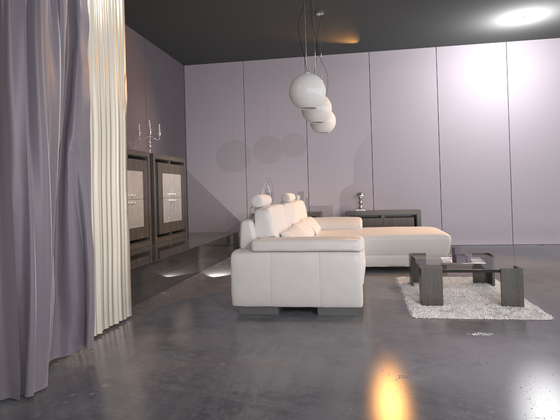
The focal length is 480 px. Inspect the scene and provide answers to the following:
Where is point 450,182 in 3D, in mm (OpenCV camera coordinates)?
(2570, -47, 7283)

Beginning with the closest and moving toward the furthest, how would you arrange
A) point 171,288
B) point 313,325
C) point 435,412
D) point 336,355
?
1. point 435,412
2. point 336,355
3. point 313,325
4. point 171,288

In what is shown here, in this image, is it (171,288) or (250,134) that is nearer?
(171,288)

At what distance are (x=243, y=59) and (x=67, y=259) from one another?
568 centimetres

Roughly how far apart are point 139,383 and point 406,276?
3.10 meters

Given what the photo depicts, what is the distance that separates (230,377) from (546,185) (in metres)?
6.37

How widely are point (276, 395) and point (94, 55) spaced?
2308 mm

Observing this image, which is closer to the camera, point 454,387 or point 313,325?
point 454,387

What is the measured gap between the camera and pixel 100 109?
3154 millimetres

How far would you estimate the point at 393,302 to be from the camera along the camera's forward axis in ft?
12.2

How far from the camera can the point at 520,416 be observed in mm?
1830

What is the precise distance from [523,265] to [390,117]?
304cm

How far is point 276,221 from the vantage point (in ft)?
12.6

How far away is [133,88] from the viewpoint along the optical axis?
6.15m

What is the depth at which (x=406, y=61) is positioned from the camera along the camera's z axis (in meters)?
7.40

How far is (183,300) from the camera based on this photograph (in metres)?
4.00

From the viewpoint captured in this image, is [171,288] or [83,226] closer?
[83,226]

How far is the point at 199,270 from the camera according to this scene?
5.43 m

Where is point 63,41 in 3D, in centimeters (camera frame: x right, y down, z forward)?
(-113, -75, 252)

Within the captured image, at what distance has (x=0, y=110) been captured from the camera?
2071mm

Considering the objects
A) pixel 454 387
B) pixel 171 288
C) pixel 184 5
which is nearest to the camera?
pixel 454 387

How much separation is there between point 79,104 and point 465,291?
322 centimetres

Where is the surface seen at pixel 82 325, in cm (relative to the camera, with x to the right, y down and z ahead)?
(-108, 76, 265)
